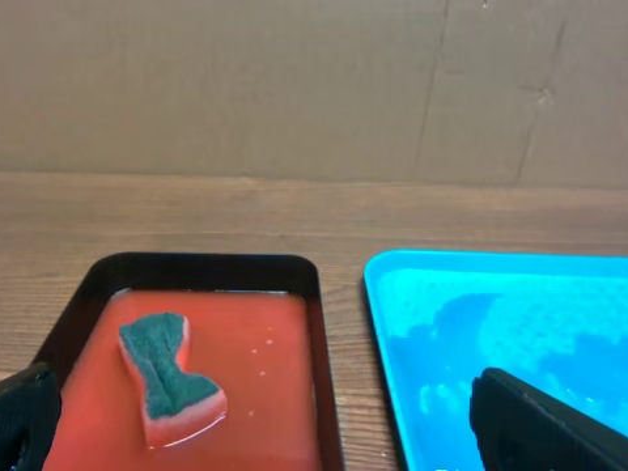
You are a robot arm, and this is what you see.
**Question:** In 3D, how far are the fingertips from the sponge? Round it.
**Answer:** 0.18 m

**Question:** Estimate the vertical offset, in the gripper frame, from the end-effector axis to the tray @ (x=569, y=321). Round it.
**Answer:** down 0.15 m

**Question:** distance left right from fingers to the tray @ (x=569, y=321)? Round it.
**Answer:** right 0.25 m

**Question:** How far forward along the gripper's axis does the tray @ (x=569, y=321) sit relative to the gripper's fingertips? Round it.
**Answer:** 0.22 m

